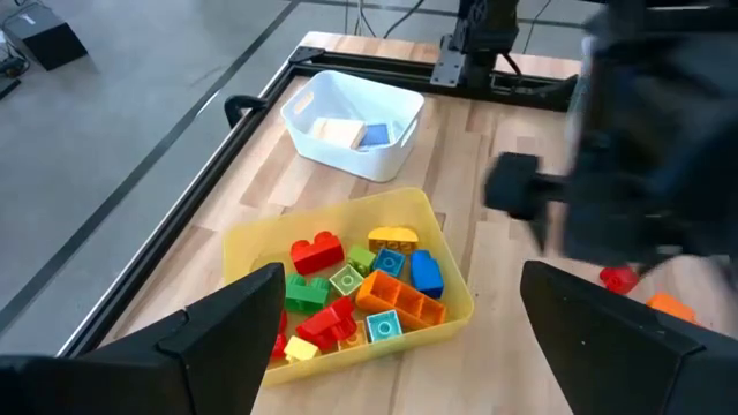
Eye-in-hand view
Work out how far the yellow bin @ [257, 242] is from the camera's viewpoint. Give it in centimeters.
~48.4 cm

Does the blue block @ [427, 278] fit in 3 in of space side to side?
yes

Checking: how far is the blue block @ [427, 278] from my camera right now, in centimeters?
~43.9 cm

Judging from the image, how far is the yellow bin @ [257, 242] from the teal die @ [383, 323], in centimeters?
~20.0 cm

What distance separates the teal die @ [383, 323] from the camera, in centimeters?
~39.3 cm

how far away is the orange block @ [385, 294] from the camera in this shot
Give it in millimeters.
~418 mm

